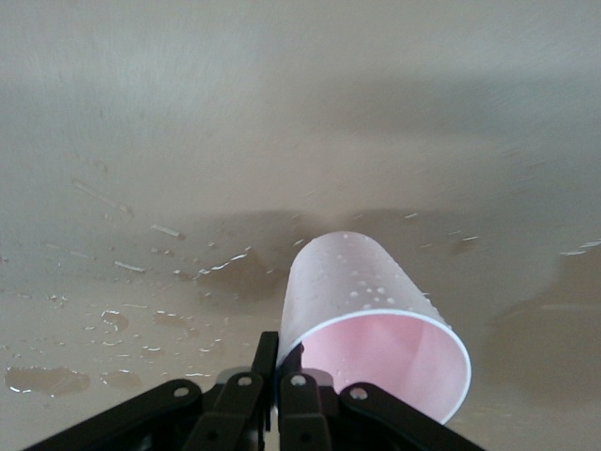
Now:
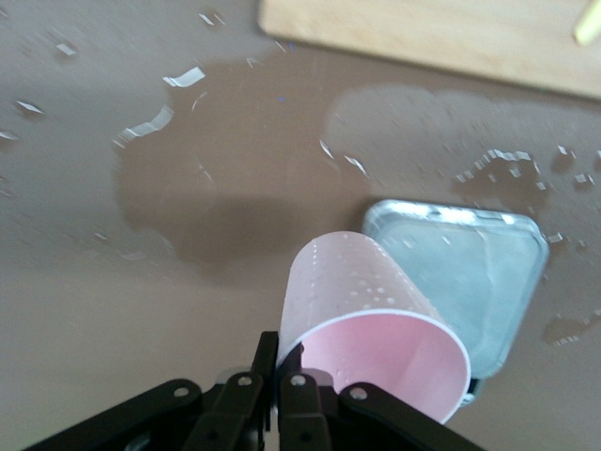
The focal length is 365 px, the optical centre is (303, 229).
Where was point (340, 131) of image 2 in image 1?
out of view
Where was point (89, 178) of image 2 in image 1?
hidden
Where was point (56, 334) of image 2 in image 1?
out of view
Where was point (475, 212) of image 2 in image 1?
out of view
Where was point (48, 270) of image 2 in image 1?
hidden
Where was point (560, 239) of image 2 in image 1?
out of view
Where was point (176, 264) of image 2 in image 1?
[527, 413]
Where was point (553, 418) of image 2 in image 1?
out of view
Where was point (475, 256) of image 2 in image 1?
out of view
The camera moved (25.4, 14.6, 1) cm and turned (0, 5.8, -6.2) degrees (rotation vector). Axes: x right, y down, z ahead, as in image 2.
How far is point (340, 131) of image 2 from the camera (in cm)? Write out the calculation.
In image 1: out of view, so can't triangulate
Estimated depth ≈ 28.2 cm
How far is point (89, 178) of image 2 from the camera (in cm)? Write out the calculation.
In image 1: hidden, so can't triangulate
Estimated depth ≈ 28.8 cm
